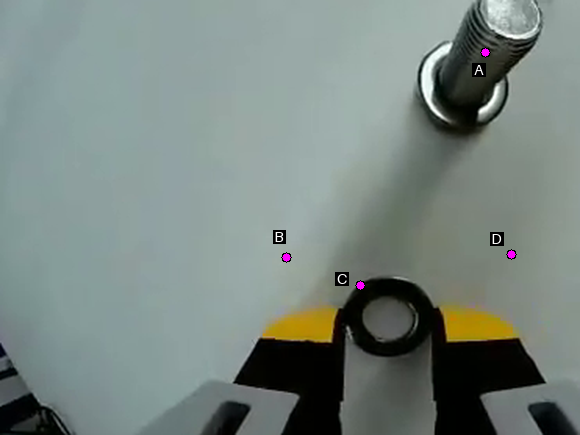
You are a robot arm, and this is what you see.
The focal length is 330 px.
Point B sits 140 millimeters from the camera.
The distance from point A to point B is 107 millimeters.
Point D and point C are 65 millimeters apart.
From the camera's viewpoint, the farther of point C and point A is point C.
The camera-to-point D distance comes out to 115 millimeters.
